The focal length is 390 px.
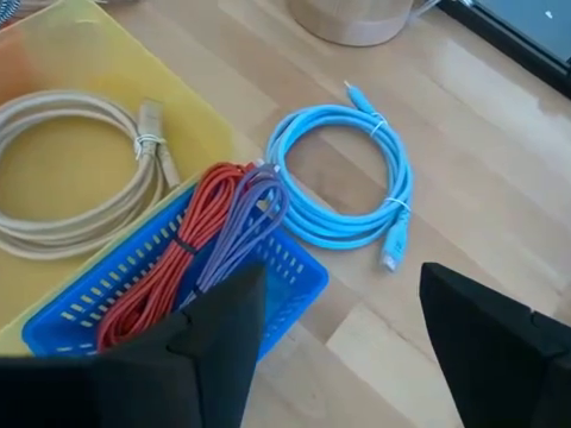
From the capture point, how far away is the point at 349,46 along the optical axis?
1.347 ft

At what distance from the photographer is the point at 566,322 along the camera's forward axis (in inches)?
12.51

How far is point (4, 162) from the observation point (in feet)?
1.076

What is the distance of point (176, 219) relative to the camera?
27.3 centimetres

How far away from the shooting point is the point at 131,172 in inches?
13.17

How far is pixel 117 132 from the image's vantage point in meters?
0.346

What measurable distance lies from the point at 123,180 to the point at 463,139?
1.055 feet

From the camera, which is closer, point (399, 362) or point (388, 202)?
point (399, 362)

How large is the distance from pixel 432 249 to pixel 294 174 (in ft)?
0.456

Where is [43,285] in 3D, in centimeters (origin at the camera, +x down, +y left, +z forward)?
(5.3, 17.8, 29.6)

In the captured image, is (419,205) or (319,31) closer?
(419,205)

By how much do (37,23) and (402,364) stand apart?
0.386m

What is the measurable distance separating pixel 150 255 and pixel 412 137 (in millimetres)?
262

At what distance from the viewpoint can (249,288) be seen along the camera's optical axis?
0.086 metres

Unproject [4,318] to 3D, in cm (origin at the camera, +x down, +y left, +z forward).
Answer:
(7.4, 19.9, 28.7)

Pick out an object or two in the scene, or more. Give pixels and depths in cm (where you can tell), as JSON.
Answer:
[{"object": "purple cable", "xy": [240, 220]}, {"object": "cream cable coil", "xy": [51, 172]}, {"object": "blue basket", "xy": [288, 279], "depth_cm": 30.1}, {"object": "red cable", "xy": [176, 257]}, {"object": "light blue coil", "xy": [342, 178], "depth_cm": 35.1}]

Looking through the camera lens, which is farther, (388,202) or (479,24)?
(479,24)

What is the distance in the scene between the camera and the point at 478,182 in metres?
0.362
